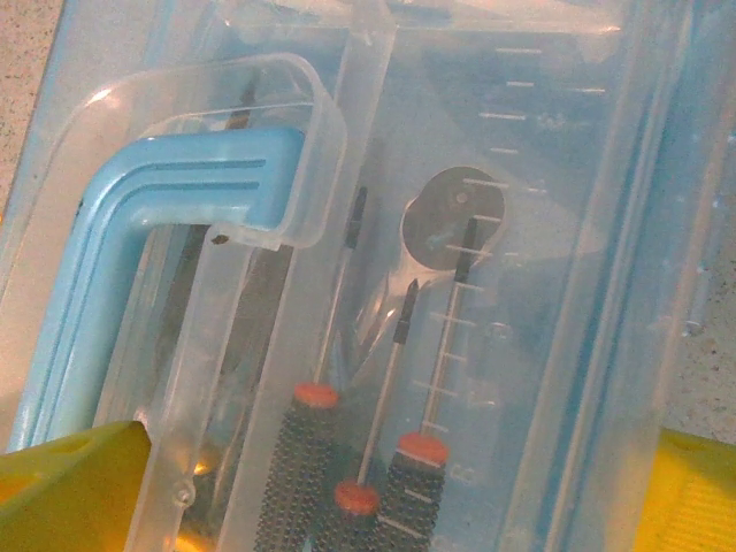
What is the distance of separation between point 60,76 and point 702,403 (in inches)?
15.55

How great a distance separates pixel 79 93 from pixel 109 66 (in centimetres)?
2.8

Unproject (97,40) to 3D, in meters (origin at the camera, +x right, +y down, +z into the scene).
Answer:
(-0.176, -0.155, 0.288)

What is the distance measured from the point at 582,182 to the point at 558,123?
1.9 cm

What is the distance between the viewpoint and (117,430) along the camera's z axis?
8.6 centimetres

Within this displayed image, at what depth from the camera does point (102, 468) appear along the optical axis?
78 millimetres

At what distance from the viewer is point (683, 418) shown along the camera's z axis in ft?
0.52

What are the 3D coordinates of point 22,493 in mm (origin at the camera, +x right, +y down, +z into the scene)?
(-50, 31, 65)

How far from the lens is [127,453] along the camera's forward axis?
86 millimetres

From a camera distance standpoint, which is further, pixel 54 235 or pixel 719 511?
pixel 54 235

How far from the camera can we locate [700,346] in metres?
0.16

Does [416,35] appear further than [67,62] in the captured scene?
No

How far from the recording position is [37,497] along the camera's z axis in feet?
0.21

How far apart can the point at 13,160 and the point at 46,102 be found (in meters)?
0.05

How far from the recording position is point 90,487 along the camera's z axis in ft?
0.25

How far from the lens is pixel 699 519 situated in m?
0.07

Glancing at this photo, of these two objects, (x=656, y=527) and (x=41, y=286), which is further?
(x=41, y=286)

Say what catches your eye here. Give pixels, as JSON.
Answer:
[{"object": "clear lid", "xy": [552, 230]}, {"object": "round metal disc", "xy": [454, 219]}]
